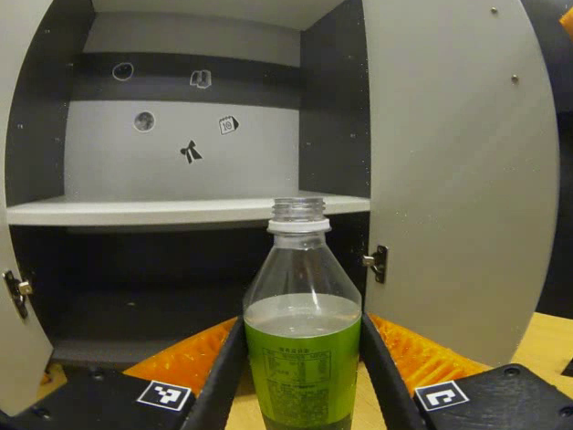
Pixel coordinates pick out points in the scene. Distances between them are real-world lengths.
[request] What is the direct line distance between the point at 427,274 and the point at 431,71?
[reply] 0.276 meters
[request] What distance separates the point at 411,252 from the camera?
[reply] 0.339 meters
[request] Estimate the camera's range to the point at 335,131.
[reply] 0.484 meters
[request] depth of the point at 221,94
[reply] 0.541 meters
